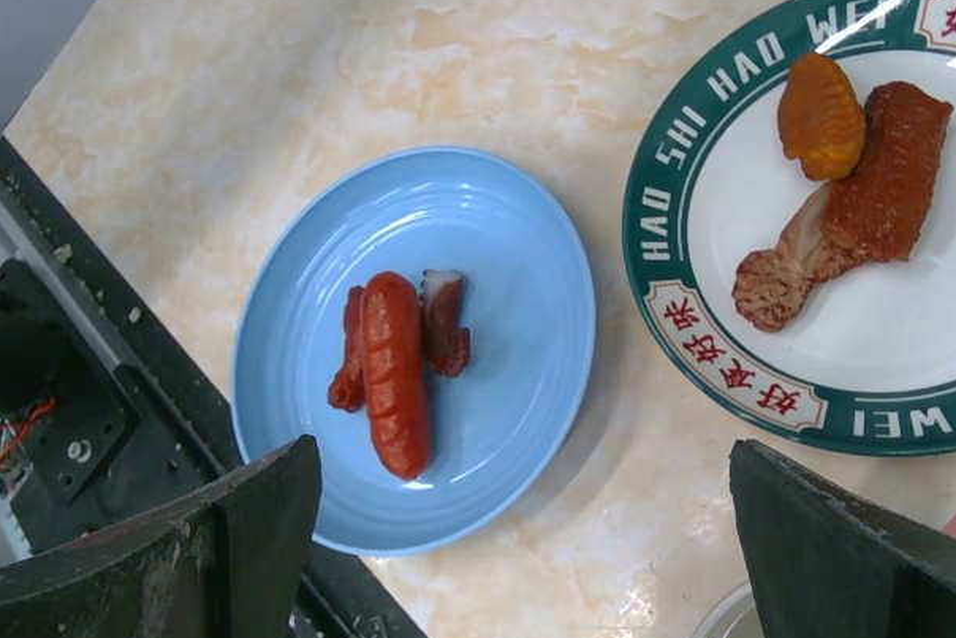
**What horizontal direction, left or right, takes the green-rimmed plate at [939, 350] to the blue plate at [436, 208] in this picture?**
left

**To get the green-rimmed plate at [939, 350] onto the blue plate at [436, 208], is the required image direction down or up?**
up

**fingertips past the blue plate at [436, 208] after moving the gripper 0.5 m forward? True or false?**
true

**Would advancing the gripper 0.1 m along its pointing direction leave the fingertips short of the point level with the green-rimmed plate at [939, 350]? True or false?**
false

